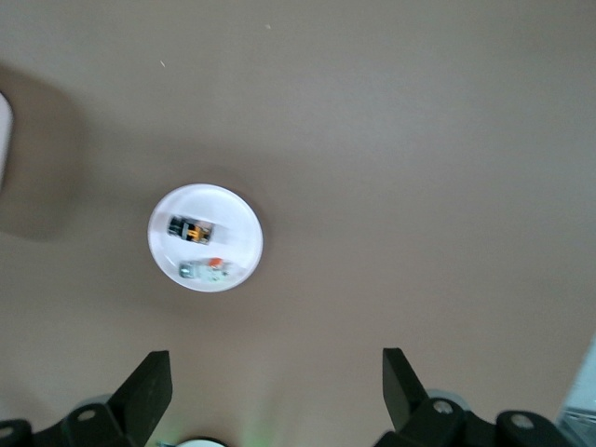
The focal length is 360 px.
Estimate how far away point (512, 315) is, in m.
0.656
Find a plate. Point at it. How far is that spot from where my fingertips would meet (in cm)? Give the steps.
Where the fingertips would meet: at (276, 356), depth ≈ 16.4 cm
Plate: at (237, 237), depth ≈ 59.9 cm
Ahead = object depth - fingertip depth = 59.9 - 16.4 = 43.5 cm
Right of the fingertips ≈ -9.4 cm
Down from the fingertips ≈ -3.8 cm
Distance = √(ahead² + right² + down²) = √(43.5² + (-9.4)² + (-3.8)²) = 44.7 cm
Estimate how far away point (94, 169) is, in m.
0.573
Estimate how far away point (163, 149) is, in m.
0.568
